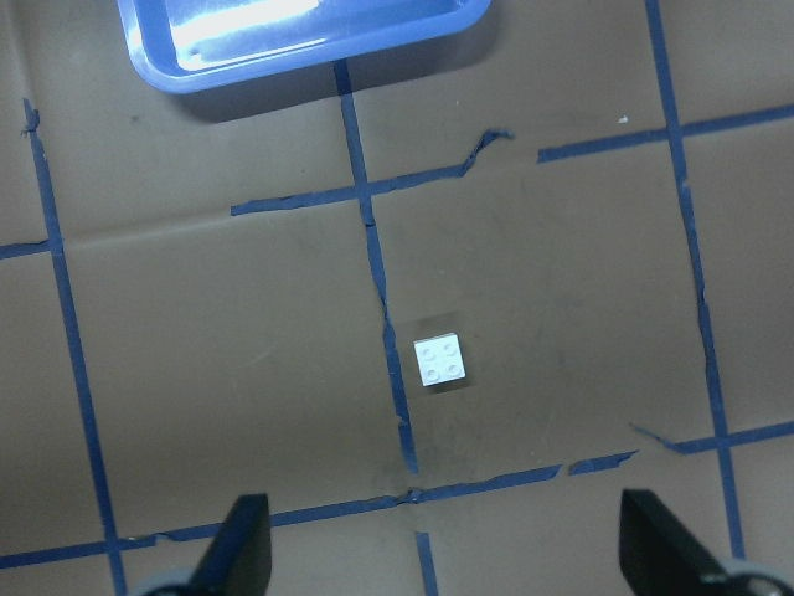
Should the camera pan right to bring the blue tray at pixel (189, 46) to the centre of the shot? no
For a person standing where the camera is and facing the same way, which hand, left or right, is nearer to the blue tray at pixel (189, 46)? left
